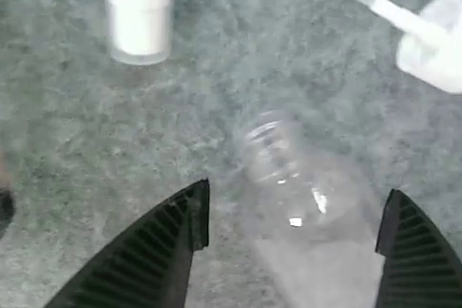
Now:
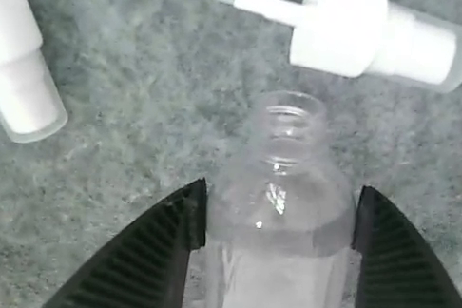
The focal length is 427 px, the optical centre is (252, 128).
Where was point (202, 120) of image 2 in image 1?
[295, 86]
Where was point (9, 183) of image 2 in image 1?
[73, 103]
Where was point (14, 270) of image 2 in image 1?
[41, 194]
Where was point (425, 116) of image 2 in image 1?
out of view
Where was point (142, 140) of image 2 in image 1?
[231, 91]
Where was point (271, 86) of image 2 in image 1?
[368, 70]
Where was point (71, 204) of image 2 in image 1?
[129, 139]
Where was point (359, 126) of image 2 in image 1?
[431, 128]
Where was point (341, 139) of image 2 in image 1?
[411, 135]
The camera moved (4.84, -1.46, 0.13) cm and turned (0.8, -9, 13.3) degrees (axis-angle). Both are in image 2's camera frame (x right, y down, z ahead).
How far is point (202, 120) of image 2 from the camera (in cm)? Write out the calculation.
Match in image 1: (295, 86)
Lens distortion: small
Corrected for the turn = (295, 86) rotated by (-0.8, 9, -13.3) degrees = (353, 74)
Parallax in x = 353 - 202 = 151 px
Pixels from centre = 353 - 252 = 101 px
Depth = (focal length * move right - pixels from centre * move ahead) / parallax = (427 * 4.84 - 101 * 0.13) / 151 = (2066.68 - 13.13) / 151 = 2053.55 / 151 = 13.6 cm
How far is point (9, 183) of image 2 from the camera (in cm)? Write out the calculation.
Match in image 1: (73, 103)
Lens distortion: small
Corrected for the turn = (73, 103) rotated by (-0.8, 9, -13.3) degrees = (147, 142)
Parallax in x = 147 - 9 = 138 px
Pixels from centre = 147 - 252 = -105 px
Depth = (focal length * move right - pixels from centre * move ahead) / parallax = (427 * 4.84 - (-105) * 0.13) / 138 = (2066.68 - (-13.65)) / 138 = 2080.33 / 138 = 15.1 cm
